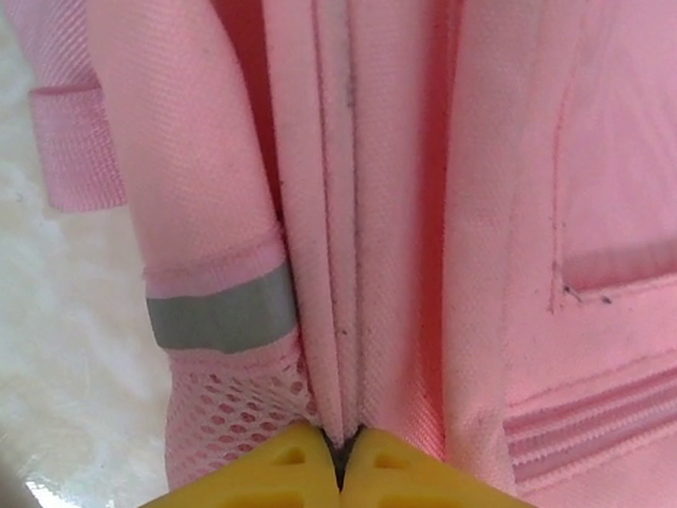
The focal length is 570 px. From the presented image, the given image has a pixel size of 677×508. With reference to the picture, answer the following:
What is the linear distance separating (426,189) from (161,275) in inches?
2.02

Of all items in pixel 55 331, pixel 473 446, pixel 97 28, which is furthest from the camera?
pixel 55 331

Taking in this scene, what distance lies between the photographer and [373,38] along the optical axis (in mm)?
95

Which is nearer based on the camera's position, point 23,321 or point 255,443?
point 255,443

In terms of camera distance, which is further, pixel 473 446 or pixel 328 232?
pixel 473 446

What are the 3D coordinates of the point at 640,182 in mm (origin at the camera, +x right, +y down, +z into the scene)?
(89, -21, 167)

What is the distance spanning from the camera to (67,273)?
149mm

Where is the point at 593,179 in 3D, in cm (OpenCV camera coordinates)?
(7.1, -2.1, 15.9)

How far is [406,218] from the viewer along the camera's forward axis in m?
0.106

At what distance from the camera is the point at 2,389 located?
0.486 feet

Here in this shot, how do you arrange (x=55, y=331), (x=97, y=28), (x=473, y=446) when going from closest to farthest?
(x=97, y=28)
(x=473, y=446)
(x=55, y=331)

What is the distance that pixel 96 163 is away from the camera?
0.138 m

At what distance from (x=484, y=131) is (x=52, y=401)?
129mm

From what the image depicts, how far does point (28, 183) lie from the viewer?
0.144m

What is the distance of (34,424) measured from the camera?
0.151 metres

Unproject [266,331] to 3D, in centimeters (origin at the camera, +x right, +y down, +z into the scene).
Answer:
(-1.2, 1.3, 9.4)

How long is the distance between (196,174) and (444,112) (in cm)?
5.0

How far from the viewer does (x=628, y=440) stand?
163 millimetres

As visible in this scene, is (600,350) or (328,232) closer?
(328,232)

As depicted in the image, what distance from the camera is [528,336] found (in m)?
0.146

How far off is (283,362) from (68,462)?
0.316ft

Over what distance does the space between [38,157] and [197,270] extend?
2.96 inches
